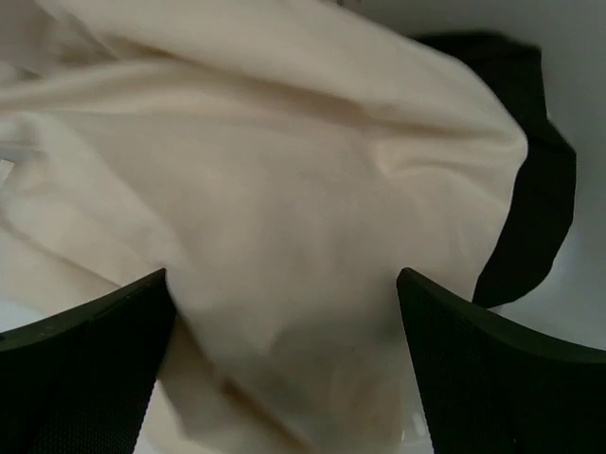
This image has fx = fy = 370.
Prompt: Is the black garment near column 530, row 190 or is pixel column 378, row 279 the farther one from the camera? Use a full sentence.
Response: Checking the black garment near column 530, row 190 against pixel column 378, row 279, the farther from the camera turns out to be the black garment near column 530, row 190.

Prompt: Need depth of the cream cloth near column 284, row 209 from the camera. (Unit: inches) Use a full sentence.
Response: The cream cloth near column 284, row 209 appears at a camera distance of 6 inches.

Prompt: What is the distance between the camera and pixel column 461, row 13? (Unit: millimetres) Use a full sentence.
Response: The depth of pixel column 461, row 13 is 267 millimetres.

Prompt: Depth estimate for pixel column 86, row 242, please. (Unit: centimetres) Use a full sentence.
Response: The z-distance from the camera to pixel column 86, row 242 is 15 centimetres.

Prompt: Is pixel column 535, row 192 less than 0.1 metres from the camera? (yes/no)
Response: no

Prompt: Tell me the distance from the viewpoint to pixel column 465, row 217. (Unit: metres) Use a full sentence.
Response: The depth of pixel column 465, row 217 is 0.16 metres.

